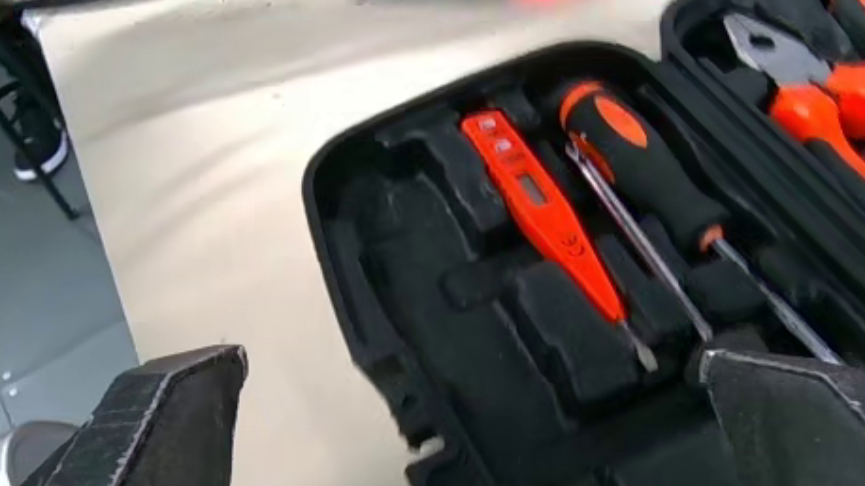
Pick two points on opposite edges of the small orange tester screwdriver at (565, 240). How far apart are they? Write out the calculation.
Physical span ≈ 1.5 cm
Edge pixels: (543, 255), (582, 229)
Apparent span = √((582 − 543)² + (255 − 229)²) = 47 px
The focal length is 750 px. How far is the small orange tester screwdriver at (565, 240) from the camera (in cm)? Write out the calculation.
Depth = focal length × physical span ÷ apparent span = 750 × 1.5 ÷ 47 = 23.9 cm
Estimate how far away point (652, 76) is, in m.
0.268
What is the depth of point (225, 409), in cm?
9.5
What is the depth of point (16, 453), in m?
0.375
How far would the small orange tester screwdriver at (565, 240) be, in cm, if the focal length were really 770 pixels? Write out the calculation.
Depth = focal length × physical span ÷ apparent span = 770 × 1.5 ÷ 47 = 24.6 cm
